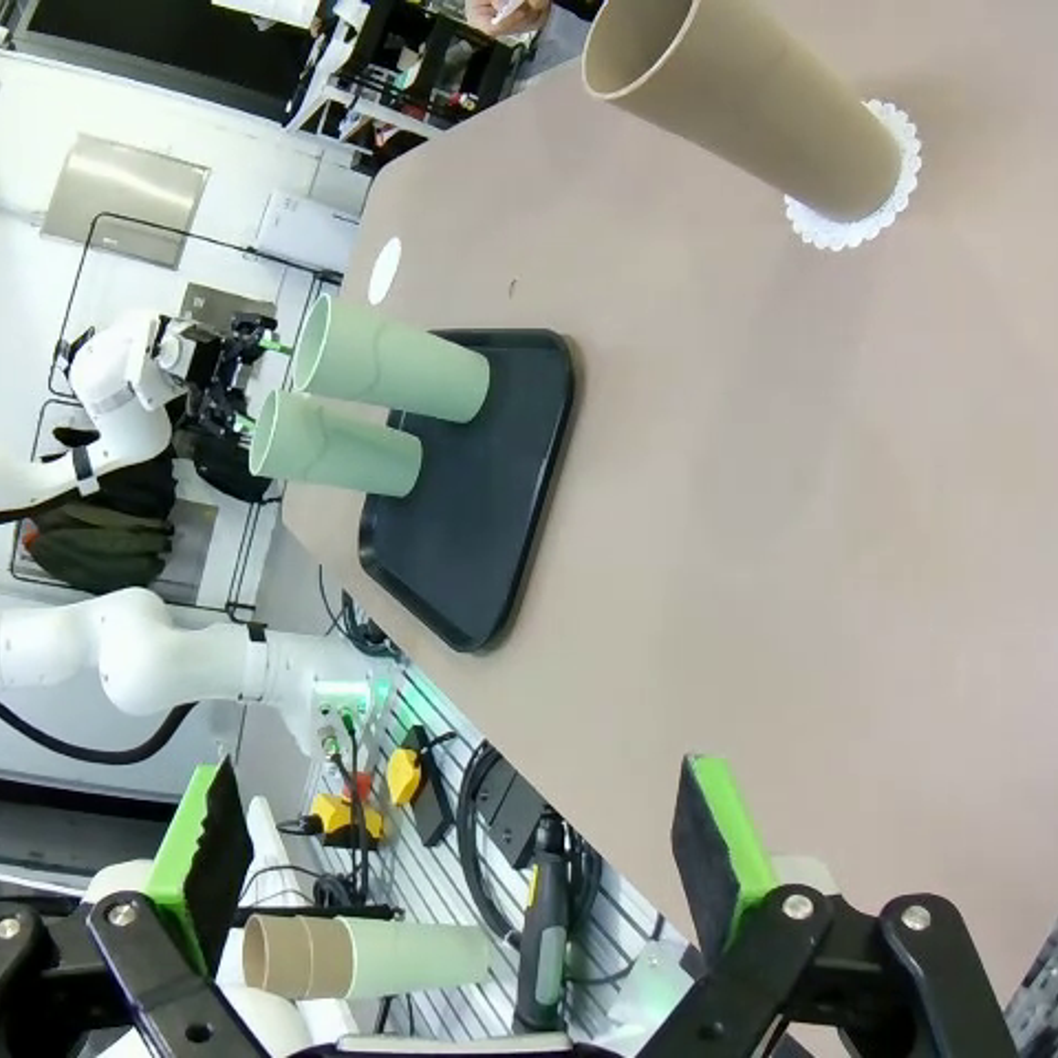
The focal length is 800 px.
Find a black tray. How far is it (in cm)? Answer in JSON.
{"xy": [448, 549], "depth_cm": 71.0}
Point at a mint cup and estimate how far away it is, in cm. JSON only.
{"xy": [355, 353], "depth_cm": 62.7}
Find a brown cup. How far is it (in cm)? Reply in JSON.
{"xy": [713, 71], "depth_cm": 27.4}
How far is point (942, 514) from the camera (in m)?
0.302
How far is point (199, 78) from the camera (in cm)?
390.3
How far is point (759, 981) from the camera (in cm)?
8.1
